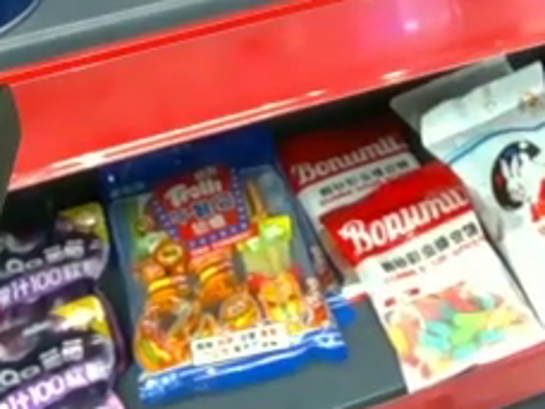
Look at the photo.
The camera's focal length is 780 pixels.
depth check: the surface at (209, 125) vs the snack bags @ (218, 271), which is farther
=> The snack bags @ (218, 271)
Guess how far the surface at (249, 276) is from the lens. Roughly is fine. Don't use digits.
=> Sixty-four centimetres
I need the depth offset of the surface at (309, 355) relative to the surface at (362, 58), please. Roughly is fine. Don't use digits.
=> Thirty-three centimetres
